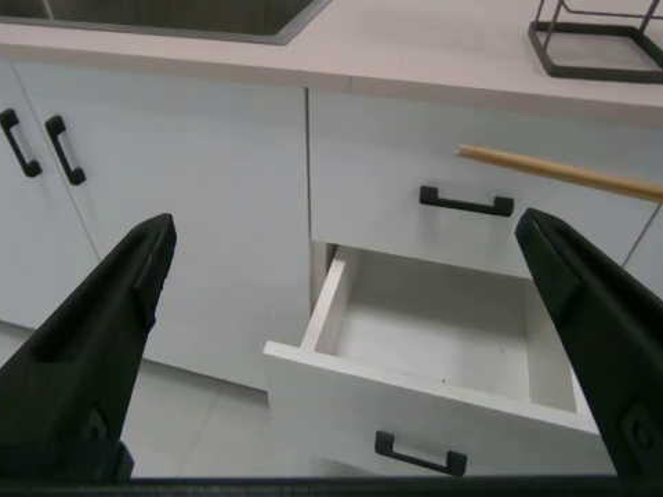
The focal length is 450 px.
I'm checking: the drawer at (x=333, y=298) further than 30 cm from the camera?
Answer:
Yep
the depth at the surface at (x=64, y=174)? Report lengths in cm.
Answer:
64.2 cm
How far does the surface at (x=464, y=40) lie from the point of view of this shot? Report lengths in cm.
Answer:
53.5 cm
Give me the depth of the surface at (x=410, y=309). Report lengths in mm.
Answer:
731 mm
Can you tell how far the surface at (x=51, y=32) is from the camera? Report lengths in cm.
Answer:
54.4 cm
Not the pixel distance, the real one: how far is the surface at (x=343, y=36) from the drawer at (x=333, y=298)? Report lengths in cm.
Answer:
32.3 cm
